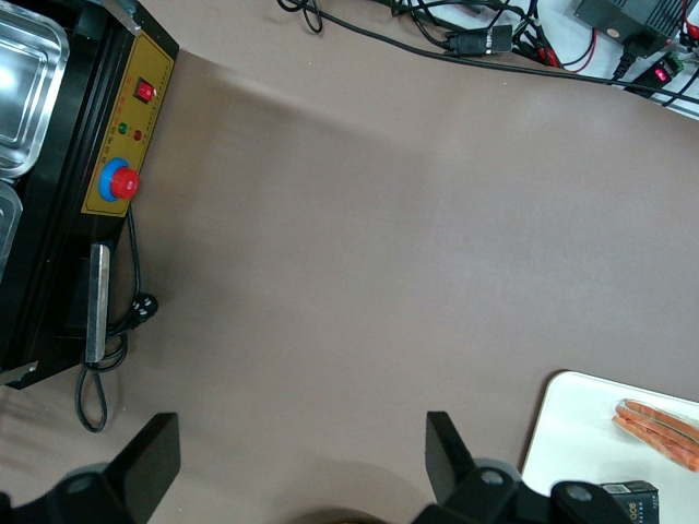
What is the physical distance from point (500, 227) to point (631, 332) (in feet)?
0.796

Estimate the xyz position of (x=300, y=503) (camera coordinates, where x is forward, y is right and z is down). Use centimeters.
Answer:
(59.9, -7.3, 33.6)

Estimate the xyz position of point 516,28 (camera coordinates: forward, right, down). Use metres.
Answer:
(0.549, 0.213, -0.312)

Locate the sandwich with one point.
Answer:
(661,429)

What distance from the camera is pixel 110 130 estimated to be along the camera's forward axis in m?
0.441

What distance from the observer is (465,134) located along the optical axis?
0.568m

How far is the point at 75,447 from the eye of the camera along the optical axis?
0.583 m

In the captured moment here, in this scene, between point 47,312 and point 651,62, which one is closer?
point 47,312

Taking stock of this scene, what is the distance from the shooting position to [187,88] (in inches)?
21.76

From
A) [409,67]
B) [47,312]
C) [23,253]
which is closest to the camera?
[23,253]

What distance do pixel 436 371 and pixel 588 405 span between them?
0.222 meters

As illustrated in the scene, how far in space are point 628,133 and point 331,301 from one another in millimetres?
468

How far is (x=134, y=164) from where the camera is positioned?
0.515 metres

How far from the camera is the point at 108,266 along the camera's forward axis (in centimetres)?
47.0

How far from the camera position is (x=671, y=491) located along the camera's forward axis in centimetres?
60.3

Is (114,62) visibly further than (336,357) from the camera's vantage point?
No

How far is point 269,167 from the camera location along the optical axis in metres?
0.565

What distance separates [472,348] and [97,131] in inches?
20.39
